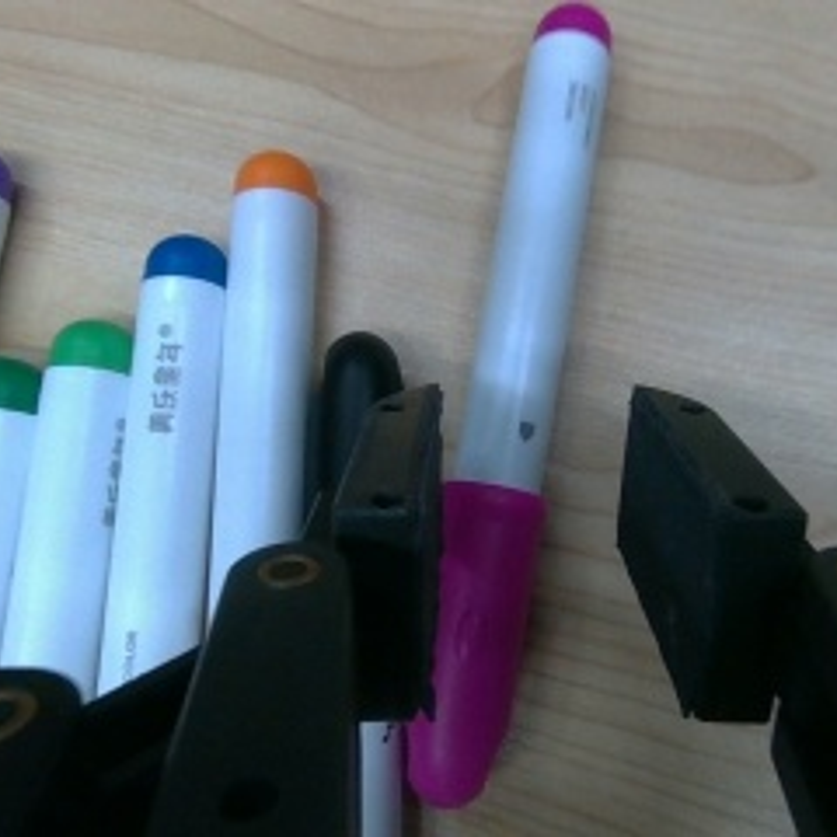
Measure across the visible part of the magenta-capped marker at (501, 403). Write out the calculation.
Actual size ≈ 1.3 cm
Edges: (470, 399), (552, 411)
Size in pixels = √((552 − 470)² + (411 − 399)²) = 83 px
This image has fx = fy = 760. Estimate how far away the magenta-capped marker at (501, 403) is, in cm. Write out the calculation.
Depth = focal length × actual size ÷ size in pixels = 760 × 1.3 ÷ 83 = 11.9 cm
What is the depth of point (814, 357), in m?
0.133
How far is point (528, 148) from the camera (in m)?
0.129
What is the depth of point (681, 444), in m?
0.083
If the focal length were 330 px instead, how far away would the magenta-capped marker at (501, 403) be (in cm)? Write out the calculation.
Depth = focal length × actual size ÷ size in pixels = 330 × 1.3 ÷ 83 = 5.2 cm
